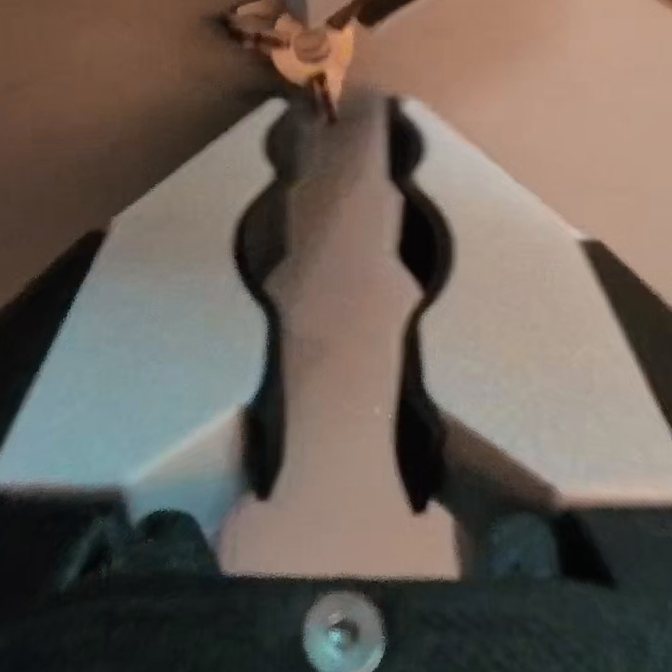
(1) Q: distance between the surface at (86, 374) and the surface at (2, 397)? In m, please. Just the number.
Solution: 0.008
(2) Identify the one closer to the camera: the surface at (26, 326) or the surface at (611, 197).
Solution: surface at (26, 326)
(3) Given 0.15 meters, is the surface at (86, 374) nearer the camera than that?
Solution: yes
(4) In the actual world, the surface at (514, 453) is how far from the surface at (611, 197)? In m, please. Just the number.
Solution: 0.124
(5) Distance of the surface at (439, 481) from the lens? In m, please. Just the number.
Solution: 0.081
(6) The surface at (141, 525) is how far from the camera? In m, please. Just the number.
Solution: 0.069
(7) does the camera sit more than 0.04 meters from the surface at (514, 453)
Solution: yes
